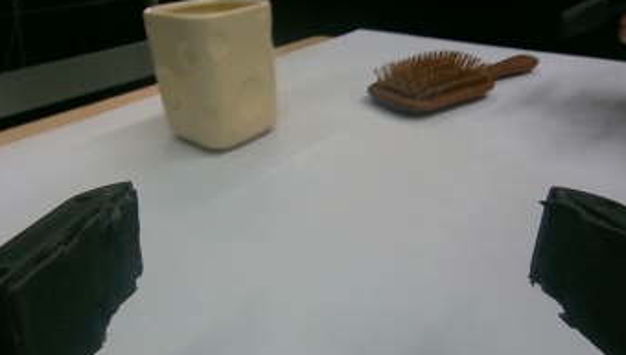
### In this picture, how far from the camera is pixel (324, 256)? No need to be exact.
0.23 meters

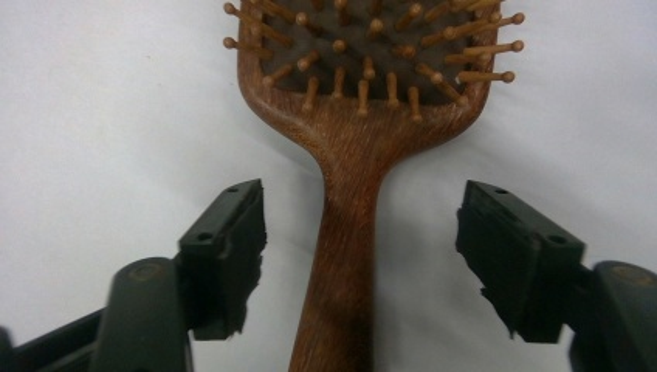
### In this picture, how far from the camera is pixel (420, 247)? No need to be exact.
0.12 meters

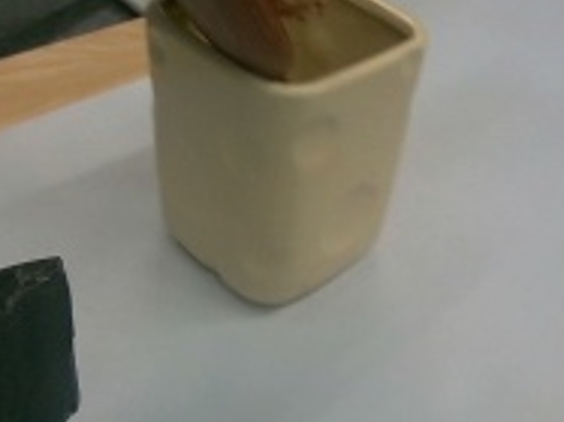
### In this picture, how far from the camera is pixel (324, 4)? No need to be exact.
0.27 meters

